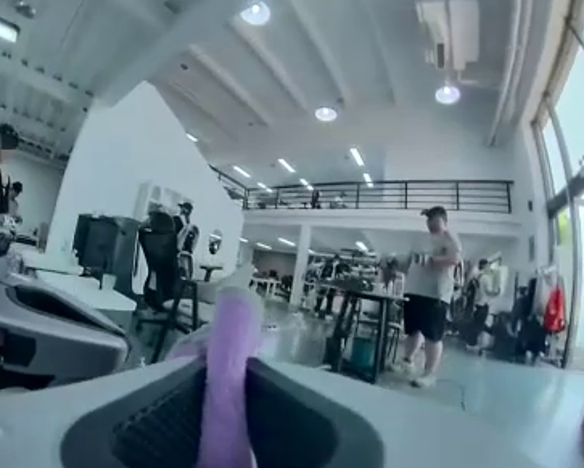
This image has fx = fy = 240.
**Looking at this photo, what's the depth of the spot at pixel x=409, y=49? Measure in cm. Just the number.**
425.3

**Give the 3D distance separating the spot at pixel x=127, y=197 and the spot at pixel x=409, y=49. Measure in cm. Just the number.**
598.1

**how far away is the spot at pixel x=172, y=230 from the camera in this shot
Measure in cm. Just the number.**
175.0

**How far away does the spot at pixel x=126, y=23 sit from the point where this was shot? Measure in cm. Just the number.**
143.8

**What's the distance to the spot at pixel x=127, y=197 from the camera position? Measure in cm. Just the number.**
305.7

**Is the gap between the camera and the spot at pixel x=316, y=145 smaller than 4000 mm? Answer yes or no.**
no

